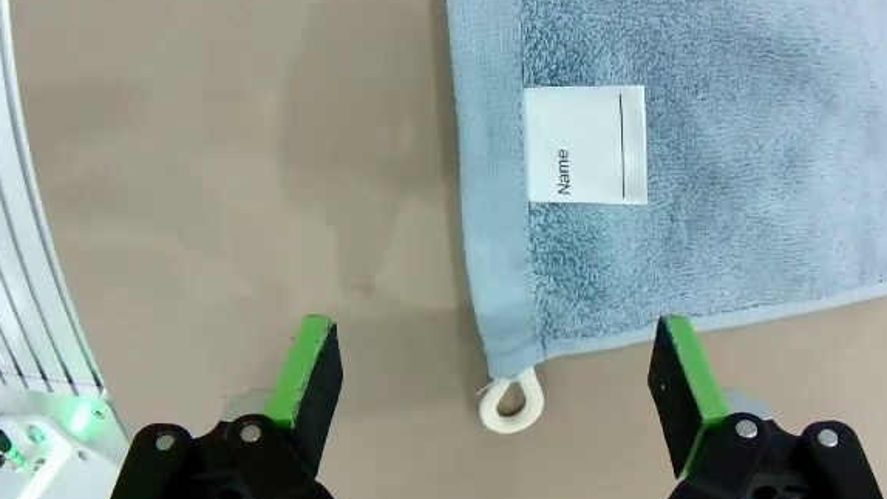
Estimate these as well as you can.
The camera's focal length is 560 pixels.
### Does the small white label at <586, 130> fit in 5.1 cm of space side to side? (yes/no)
Yes

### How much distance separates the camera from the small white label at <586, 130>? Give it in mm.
145

